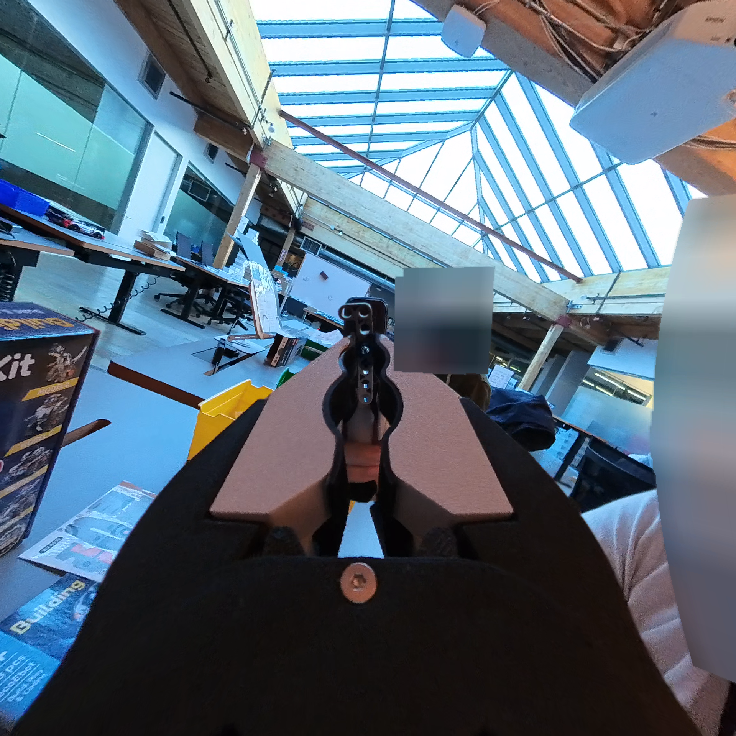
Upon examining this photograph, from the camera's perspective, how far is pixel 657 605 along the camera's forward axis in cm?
30.1

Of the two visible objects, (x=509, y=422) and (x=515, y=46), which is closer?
(x=509, y=422)

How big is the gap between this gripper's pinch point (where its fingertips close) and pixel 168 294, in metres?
5.74

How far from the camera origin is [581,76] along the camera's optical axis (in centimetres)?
187.5

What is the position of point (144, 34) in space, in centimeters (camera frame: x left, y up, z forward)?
(295.1, 440.2, 407.4)

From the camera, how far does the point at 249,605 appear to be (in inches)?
1.88

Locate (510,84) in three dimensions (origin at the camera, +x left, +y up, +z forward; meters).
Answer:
(-2.063, 4.107, 4.474)

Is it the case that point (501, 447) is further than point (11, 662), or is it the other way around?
point (11, 662)

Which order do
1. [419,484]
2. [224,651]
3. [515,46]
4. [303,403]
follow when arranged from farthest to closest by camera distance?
[515,46]
[303,403]
[419,484]
[224,651]

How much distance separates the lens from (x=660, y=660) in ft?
0.92

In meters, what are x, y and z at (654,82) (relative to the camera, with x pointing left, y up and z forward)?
(-1.342, 1.337, 1.449)

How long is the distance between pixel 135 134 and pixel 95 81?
2.829ft

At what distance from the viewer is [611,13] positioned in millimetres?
1800

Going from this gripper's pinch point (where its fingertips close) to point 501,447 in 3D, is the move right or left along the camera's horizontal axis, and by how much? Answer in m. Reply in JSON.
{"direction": "right", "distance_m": 0.035}

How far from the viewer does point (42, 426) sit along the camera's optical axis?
9.94 inches

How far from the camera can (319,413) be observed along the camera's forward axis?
9.0 cm

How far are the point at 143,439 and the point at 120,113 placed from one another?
6205mm

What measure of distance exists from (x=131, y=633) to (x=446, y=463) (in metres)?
0.06

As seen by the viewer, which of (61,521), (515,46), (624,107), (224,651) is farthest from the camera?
(515,46)

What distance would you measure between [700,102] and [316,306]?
3.41 m

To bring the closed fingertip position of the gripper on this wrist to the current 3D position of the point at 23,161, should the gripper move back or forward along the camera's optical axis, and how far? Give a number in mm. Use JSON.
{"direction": "forward", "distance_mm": 3406}

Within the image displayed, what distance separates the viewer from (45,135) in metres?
3.64

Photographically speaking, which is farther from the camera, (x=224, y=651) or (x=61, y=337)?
(x=61, y=337)

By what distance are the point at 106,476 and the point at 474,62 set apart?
6.27m

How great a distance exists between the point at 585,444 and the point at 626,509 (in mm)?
5496

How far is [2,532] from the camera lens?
0.26 meters

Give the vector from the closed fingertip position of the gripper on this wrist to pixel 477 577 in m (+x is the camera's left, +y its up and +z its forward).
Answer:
(-0.019, -0.049, -0.102)
